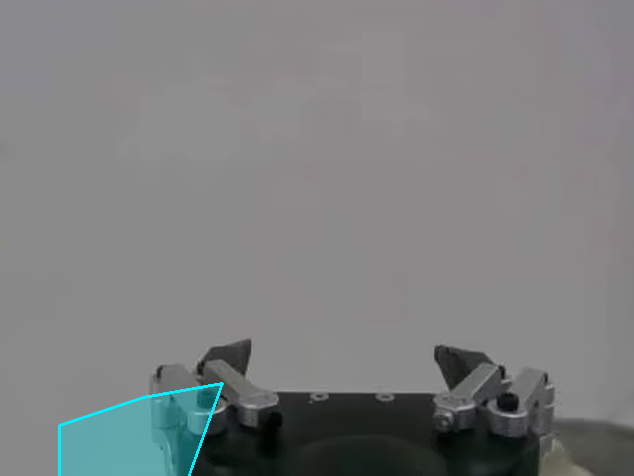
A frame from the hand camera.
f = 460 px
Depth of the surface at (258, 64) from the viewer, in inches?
21.1 inches

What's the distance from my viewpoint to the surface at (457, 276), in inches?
24.4 inches

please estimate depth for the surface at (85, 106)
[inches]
18.4 inches

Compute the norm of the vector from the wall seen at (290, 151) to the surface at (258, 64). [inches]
4.2 inches

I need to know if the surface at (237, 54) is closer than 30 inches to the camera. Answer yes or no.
yes

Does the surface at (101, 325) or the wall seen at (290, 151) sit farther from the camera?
the wall seen at (290, 151)

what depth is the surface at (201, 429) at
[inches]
5.7 inches

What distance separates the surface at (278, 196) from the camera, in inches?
21.0 inches

